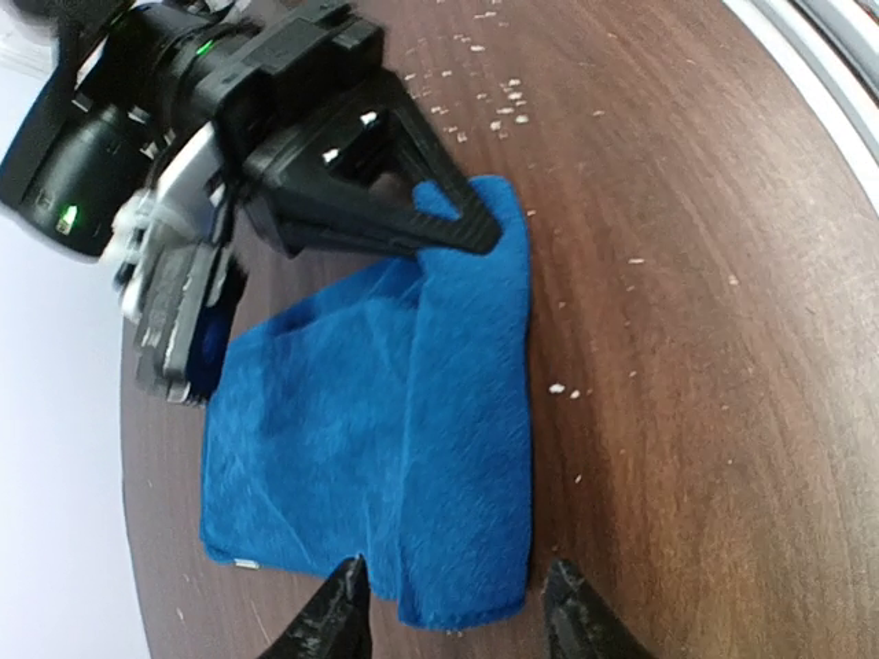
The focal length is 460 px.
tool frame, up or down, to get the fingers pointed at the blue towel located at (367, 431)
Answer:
Down.
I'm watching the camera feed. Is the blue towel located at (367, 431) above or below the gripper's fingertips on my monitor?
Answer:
Above.
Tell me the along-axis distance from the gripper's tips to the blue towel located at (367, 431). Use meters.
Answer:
0.087 meters.
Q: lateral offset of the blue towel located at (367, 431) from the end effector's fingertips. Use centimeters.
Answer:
Left: 3.6 centimeters.
